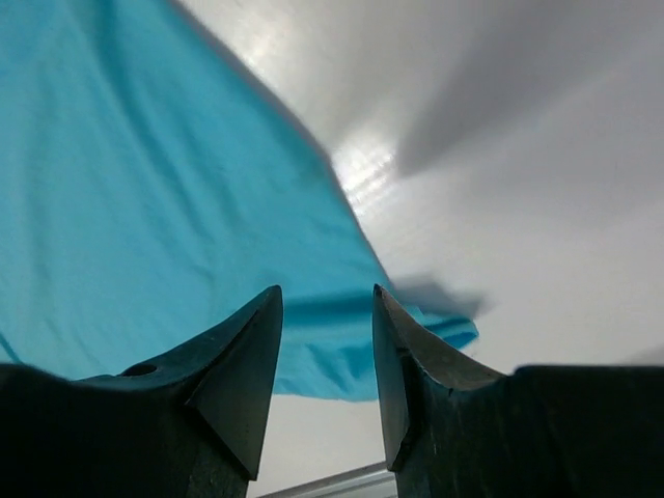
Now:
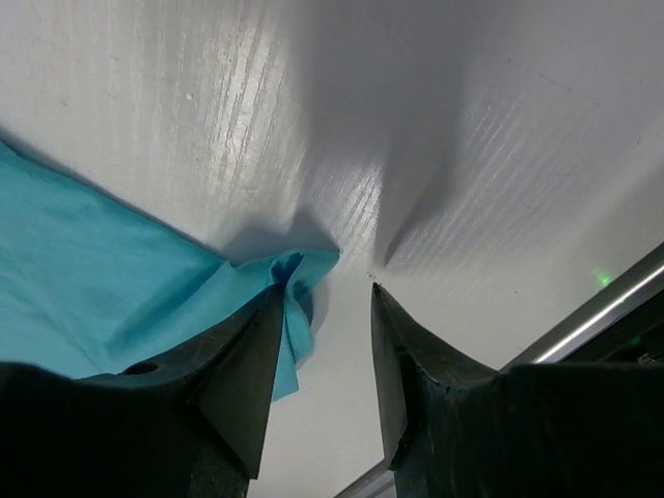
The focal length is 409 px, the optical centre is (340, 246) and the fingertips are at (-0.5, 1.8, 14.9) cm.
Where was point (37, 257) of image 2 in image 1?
[262, 239]
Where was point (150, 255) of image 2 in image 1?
[350, 273]
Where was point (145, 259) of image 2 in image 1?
[341, 273]
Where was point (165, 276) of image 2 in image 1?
[339, 287]
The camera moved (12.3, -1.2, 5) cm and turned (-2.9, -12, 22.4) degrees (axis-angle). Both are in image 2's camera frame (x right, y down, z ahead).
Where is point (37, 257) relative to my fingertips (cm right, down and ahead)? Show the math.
In image 1: (262, 239)
Lens distortion: small
With the camera's turn undone = (262, 239) rotated by (2.9, 12, -22.4) degrees = (346, 232)
Parallax in x = 346 − 37 = 309 px
Pixels from centre = 346 − 340 = 6 px
Depth = (focal length × move right − pixels from centre × move ahead) / parallax = (409 × 12.3 − 6 × 5) / 309 = (5030.7 − 30) / 309 = 5000.7 / 309 = 16.2 cm
Right of the camera ≈ -12.2 cm
Down from the camera ≈ 0.4 cm
From the fingertips = (right, down, depth) − fingertips = (-12.2, 0.4, 16.2) − (-0.5, 1.8, 14.9) = (-11.7, -1.4, 1.3) cm
If I closed now, would that point be between the fingertips? no
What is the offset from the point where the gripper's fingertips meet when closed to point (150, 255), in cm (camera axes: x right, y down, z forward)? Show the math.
In image 1: (350, 273)
Lens distortion: small
With the camera's turn undone = (350, 273) rotated by (2.9, 12, -22.4) degrees = (441, 230)
Parallax in x = 441 − 150 = 291 px
Pixels from centre = 441 − 340 = 101 px
Depth = (focal length × move right − pixels from centre × move ahead) / parallax = (409 × 12.3 − 101 × 5) / 291 = (5030.7 − 505) / 291 = 4525.7 / 291 = 15.6 cm
Right of the camera = (x − centre x) × depth / focal length = (150 − 340) × 15.6 / 409 = -7.2 cm
Down from the camera = (y − centre y) × depth / focal length = (255 − 246) × 15.6 / 409 = 0.3 cm
From the fingertips = (right, down, depth) − fingertips = (-7.2, 0.3, 15.6) − (-0.5, 1.8, 14.9) = (-6.7, -1.5, 0.7) cm
If I closed now, would that point be between the fingertips? no
